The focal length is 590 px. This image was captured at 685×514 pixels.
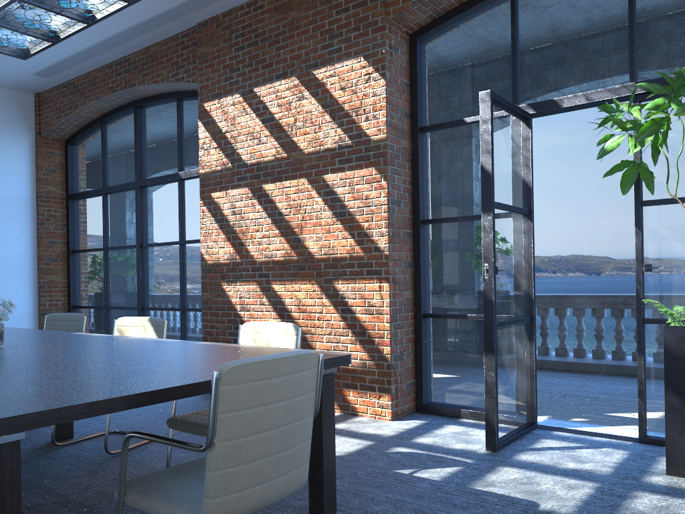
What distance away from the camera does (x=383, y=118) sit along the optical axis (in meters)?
4.97

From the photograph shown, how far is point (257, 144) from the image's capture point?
19.3 ft

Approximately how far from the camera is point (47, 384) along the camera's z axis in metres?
2.24

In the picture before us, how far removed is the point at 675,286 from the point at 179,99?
5876 millimetres

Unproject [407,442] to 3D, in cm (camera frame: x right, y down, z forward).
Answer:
(47, 117, 430)

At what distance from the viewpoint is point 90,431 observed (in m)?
4.80

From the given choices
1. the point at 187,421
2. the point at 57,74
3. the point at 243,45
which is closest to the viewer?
the point at 187,421

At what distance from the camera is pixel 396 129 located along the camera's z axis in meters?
5.08

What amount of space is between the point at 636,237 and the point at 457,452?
1.98 m

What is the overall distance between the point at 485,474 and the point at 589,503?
645 mm

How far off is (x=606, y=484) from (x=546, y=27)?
3.37 metres

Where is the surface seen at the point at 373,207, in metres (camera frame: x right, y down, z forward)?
(0.26, -0.63, 5.04)

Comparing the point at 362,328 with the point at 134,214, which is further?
the point at 134,214

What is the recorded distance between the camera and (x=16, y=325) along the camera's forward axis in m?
8.44

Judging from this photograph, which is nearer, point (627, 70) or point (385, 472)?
point (385, 472)

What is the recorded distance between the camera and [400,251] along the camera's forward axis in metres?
5.10

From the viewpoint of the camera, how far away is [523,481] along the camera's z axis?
344cm

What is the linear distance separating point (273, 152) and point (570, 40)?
2767mm

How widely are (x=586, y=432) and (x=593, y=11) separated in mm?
3148

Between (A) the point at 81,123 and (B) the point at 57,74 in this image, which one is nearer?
(B) the point at 57,74

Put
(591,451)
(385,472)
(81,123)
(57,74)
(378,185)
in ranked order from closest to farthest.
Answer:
(385,472)
(591,451)
(378,185)
(57,74)
(81,123)

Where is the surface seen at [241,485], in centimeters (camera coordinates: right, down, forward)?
(-35, 71, 204)

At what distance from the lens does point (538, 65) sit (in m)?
4.66
